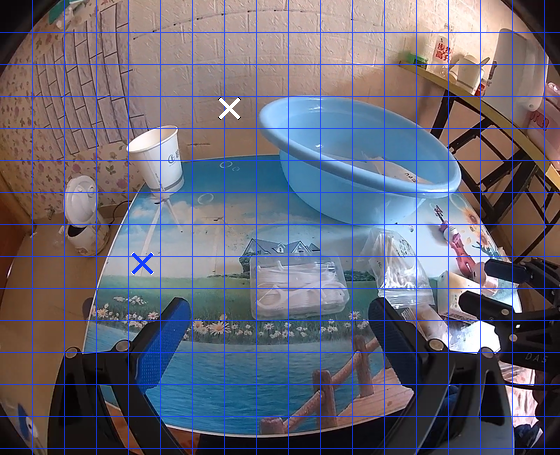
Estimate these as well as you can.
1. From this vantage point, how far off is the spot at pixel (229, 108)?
0.615 meters.
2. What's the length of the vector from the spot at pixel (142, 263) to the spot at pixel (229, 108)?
0.618 meters.
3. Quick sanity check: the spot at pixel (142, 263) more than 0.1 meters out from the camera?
Yep.
